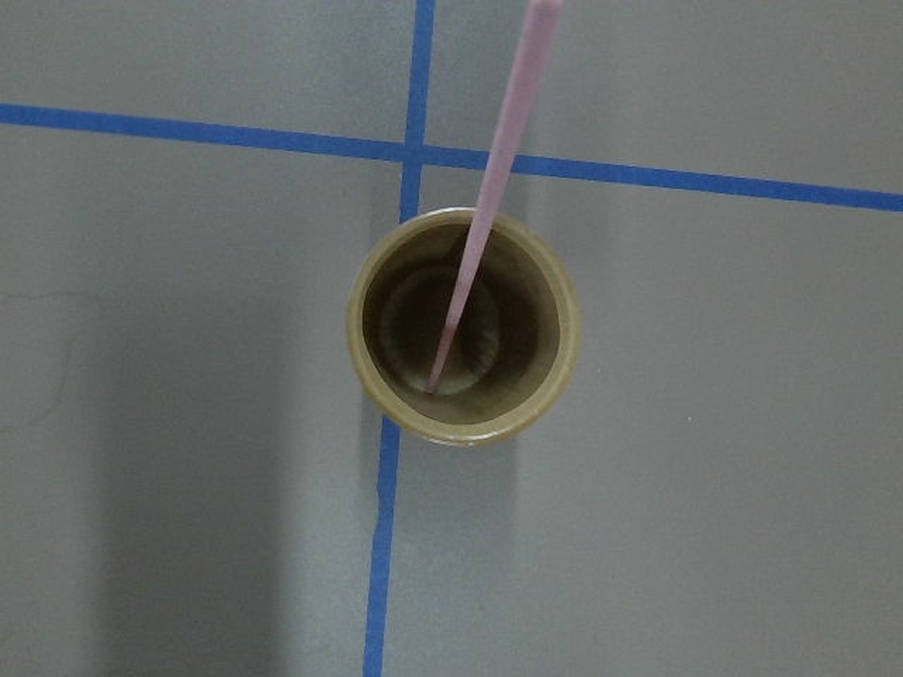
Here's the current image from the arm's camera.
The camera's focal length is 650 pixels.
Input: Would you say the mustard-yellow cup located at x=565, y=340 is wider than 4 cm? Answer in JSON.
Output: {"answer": true}
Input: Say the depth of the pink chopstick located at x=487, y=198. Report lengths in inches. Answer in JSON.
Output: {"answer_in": 8.1}
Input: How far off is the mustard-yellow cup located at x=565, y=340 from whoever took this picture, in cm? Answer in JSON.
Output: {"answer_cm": 23.0}
